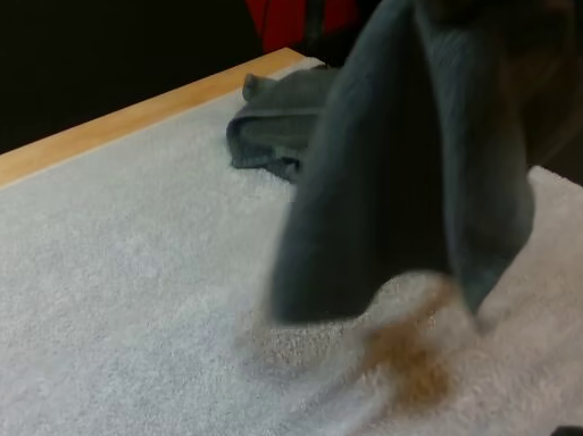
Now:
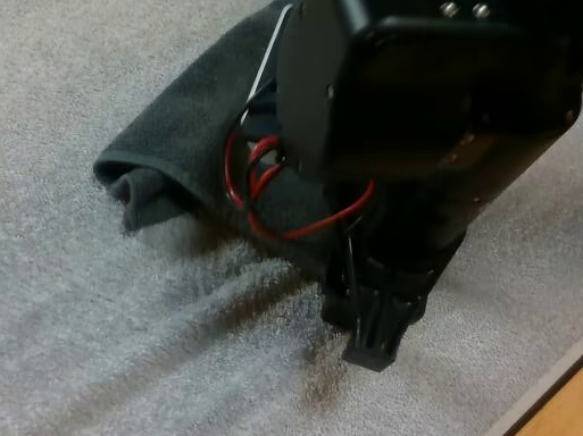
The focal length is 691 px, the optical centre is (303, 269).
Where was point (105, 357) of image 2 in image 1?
out of view
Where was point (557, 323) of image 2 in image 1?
out of view
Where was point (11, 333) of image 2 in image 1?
out of view
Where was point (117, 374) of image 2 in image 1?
out of view
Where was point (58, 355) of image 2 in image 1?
out of view
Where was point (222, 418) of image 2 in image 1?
out of view
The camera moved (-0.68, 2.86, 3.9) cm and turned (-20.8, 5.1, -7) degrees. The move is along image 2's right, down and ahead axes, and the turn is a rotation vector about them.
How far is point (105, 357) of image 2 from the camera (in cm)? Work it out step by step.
Match in image 1: out of view, so can't triangulate
Estimated depth ≈ 35.6 cm
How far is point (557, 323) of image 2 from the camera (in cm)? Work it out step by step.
Match in image 1: out of view, so can't triangulate
Estimated depth ≈ 41.1 cm
